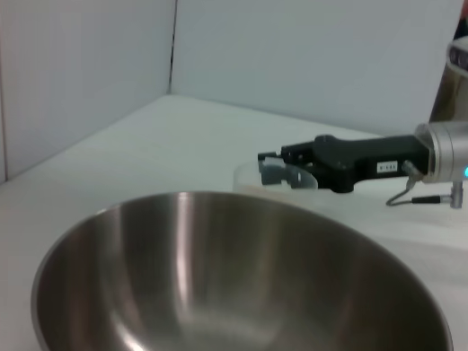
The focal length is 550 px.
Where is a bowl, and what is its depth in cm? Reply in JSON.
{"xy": [173, 289], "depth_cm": 40.2}
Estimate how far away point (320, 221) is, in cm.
38.8
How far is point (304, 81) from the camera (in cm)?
82.2
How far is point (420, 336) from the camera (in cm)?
31.1
